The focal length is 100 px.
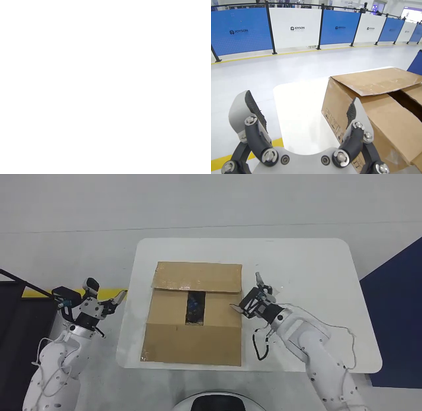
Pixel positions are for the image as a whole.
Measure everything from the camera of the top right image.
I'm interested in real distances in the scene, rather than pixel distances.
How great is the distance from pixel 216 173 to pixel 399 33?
683.7 centimetres

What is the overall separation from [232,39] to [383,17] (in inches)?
194.23

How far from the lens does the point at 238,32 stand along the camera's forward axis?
1.953 meters

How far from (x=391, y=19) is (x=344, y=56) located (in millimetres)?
2993

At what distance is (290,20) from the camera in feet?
7.771

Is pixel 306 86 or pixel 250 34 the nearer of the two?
pixel 306 86

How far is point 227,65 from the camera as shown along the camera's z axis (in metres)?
1.855

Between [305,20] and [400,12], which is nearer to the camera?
[305,20]

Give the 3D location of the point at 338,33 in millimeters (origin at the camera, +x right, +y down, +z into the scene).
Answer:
(685, -1719, 3215)

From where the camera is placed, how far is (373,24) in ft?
12.135

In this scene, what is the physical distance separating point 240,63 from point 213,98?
1.142m

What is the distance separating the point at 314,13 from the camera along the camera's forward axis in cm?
256.9

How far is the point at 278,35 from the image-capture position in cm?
239.9

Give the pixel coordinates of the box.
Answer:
[380,113]

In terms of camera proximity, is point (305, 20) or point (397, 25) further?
point (397, 25)

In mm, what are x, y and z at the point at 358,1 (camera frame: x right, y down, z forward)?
(3847, -7881, 9194)

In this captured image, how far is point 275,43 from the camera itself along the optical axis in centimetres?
246.4

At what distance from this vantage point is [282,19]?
89.31 inches
